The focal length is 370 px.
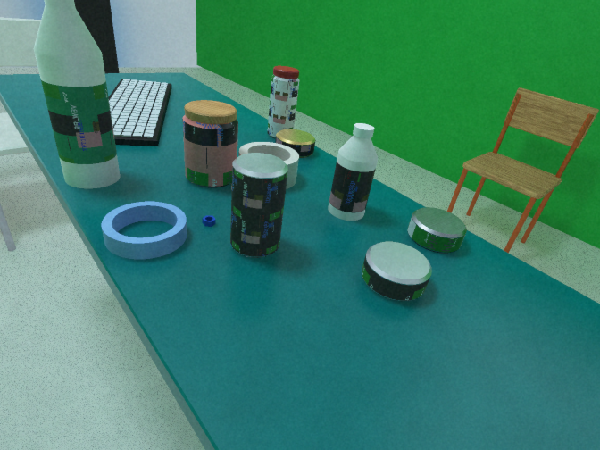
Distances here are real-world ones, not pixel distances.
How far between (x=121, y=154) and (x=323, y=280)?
46.5cm

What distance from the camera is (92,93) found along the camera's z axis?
52.4 centimetres

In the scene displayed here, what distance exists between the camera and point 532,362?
15.53 inches

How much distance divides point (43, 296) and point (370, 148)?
1.50 meters

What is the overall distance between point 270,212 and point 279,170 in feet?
0.18

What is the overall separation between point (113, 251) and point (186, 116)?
24.1 cm

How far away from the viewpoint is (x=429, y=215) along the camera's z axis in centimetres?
57.3

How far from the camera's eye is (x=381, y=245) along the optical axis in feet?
1.60

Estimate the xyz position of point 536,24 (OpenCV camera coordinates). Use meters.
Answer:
(1.486, -1.259, 2.253)

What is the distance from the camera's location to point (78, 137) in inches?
21.34

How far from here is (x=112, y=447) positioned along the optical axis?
1.07 m

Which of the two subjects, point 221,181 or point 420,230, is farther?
point 221,181

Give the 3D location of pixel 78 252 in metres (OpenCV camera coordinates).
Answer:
(-0.987, 0.121, 1.740)

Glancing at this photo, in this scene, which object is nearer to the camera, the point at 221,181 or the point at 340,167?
the point at 340,167

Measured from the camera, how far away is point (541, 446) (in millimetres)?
316

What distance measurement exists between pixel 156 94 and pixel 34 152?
0.39 m

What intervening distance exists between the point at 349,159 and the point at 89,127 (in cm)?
36.8

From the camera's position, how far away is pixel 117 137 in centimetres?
72.6

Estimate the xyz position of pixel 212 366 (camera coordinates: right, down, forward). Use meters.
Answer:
(-0.079, 0.130, 0.351)

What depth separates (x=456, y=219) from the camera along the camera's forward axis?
0.57 meters
